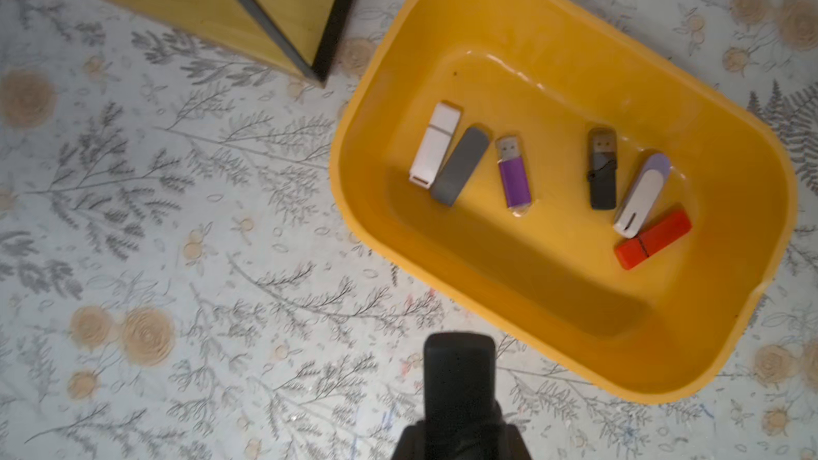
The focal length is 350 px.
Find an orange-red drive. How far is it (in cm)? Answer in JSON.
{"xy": [635, 249], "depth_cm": 24.8}
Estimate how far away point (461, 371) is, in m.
0.086
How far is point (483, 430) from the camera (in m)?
0.090
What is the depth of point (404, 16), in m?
0.195
